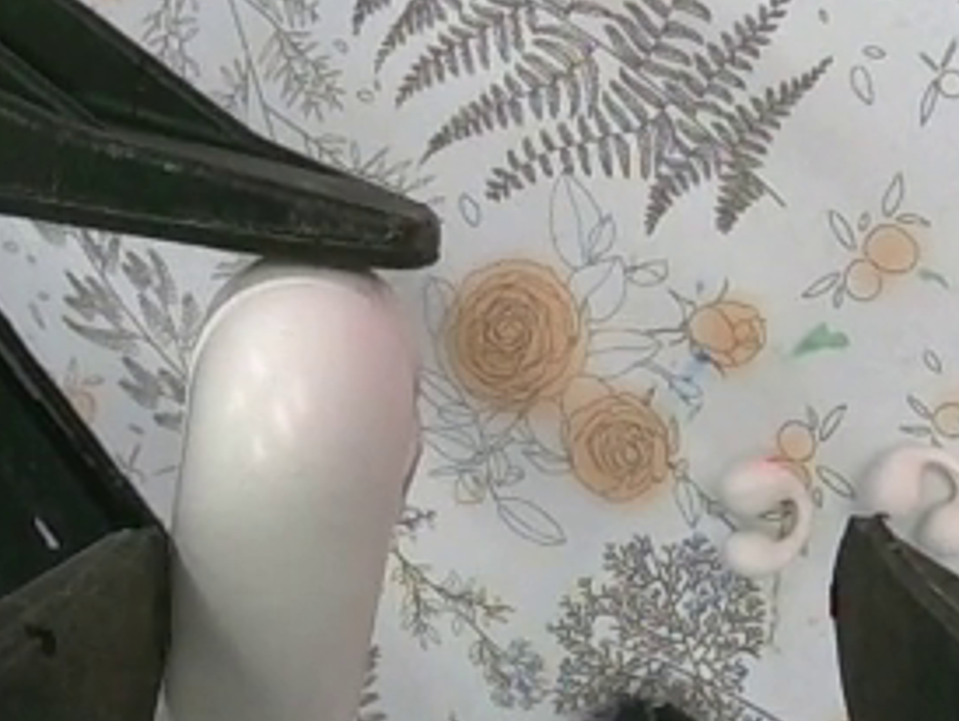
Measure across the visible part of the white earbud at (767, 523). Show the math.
Real span: about 2.7 cm
Edges: (764, 459), (770, 571)
Apparent span = sqrt((770 - 764)^2 + (571 - 459)^2) = 112 px
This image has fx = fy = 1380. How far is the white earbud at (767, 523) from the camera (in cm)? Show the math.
Depth = focal length * real span / apparent span = 1380 * 2.7 / 112 = 33.3 cm
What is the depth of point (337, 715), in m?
0.161
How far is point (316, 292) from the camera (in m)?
0.145
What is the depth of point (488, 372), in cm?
36.4
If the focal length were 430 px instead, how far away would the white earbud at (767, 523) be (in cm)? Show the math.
Depth = focal length * real span / apparent span = 430 * 2.7 / 112 = 10.4 cm
